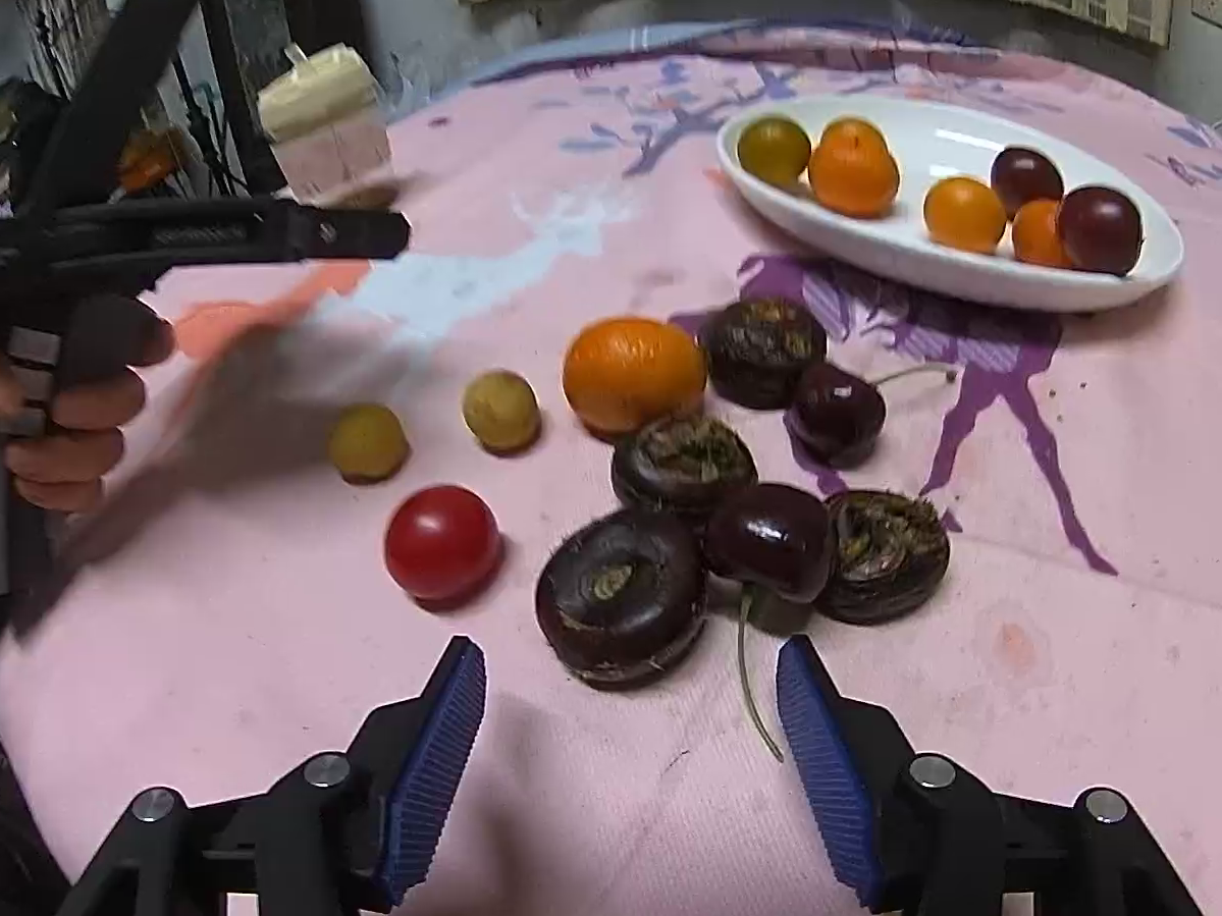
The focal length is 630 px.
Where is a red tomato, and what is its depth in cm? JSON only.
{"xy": [441, 541], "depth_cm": 15.2}
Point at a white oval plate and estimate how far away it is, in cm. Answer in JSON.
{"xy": [1129, 276], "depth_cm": 17.5}
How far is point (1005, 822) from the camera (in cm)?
6.7
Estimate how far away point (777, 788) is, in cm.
12.0
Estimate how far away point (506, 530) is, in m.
0.179
